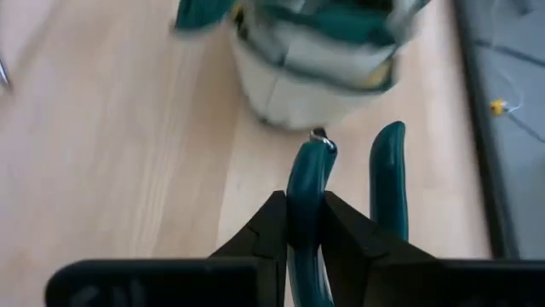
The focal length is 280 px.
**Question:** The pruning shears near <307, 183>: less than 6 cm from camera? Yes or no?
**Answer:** no

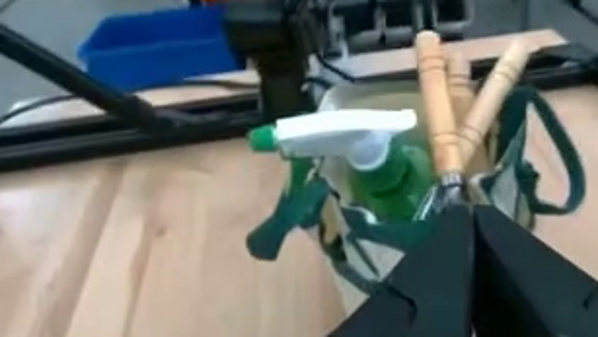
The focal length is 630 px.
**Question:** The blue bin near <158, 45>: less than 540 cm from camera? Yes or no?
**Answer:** yes

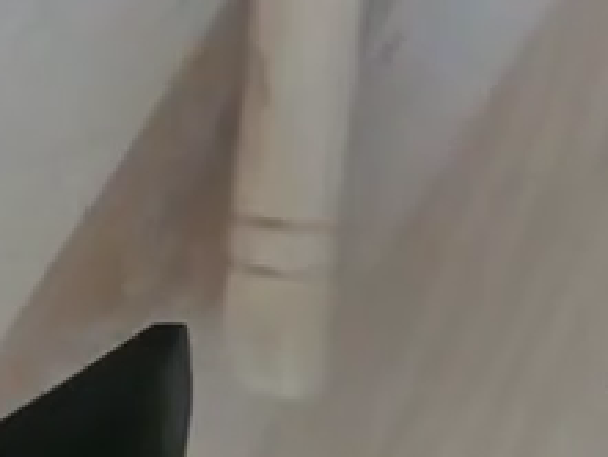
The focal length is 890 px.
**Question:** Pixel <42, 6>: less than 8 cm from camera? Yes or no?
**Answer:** no

